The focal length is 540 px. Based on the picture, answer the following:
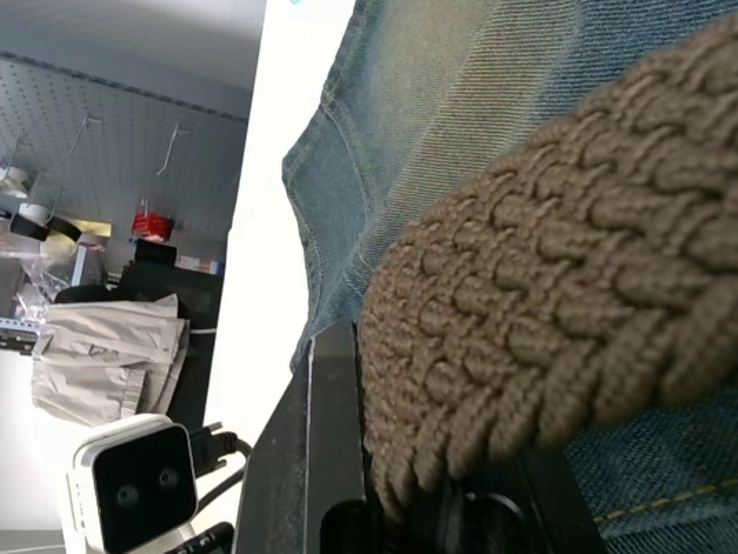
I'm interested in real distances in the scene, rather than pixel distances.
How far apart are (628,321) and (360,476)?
3.2 centimetres

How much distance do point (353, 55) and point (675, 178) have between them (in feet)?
1.006

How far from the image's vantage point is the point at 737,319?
0.046 meters

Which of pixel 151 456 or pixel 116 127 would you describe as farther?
pixel 116 127

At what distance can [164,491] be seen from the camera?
0.210 metres

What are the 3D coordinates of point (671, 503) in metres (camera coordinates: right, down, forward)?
(0.060, 0.045, 0.107)

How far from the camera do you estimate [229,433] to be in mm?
263

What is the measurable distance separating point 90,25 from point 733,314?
1092mm

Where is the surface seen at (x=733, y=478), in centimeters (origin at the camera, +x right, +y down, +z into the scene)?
(6.6, 3.7, 9.8)

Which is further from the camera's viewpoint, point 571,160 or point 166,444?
point 166,444

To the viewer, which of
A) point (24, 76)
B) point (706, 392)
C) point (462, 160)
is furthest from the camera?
point (24, 76)

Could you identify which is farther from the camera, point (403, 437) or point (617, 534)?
point (617, 534)

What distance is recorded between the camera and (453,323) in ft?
0.202

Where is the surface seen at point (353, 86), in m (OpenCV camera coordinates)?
(-0.010, -0.114, 0.322)

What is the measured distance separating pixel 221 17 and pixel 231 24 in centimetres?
1.9

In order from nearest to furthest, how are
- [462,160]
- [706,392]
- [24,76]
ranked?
[706,392] < [462,160] < [24,76]

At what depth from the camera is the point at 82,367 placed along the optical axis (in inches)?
46.94

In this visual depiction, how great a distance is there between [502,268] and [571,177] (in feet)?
0.043

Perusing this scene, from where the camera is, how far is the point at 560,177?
0.204ft

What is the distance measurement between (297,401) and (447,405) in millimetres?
22

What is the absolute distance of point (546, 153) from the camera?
0.214 feet

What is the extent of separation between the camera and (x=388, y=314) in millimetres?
71

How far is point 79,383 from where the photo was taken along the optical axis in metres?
1.174
